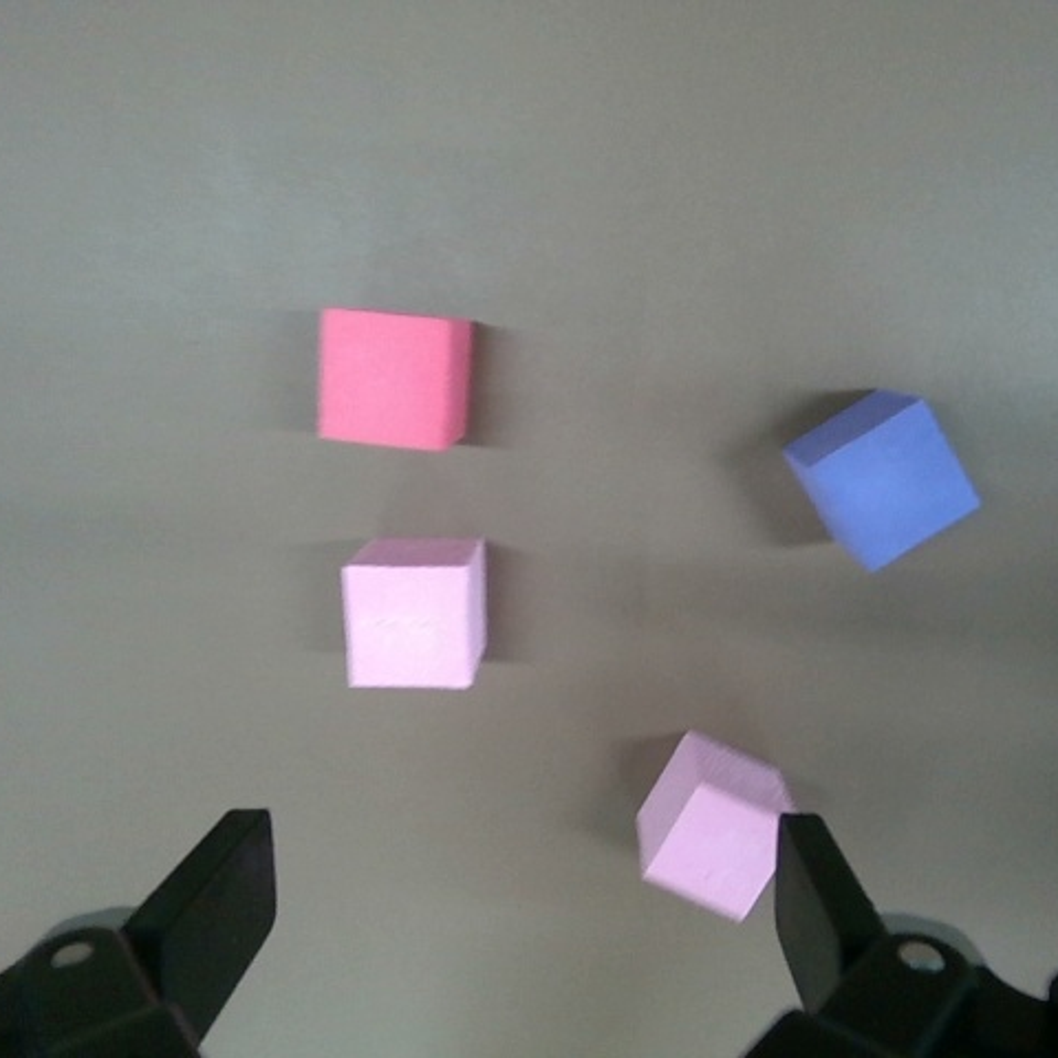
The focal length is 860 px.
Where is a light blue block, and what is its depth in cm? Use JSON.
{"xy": [882, 474], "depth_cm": 39.5}
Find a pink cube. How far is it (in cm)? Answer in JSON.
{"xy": [706, 821], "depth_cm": 44.1}
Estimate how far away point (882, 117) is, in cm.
41.3
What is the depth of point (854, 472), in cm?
39.5
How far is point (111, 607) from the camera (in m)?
0.484
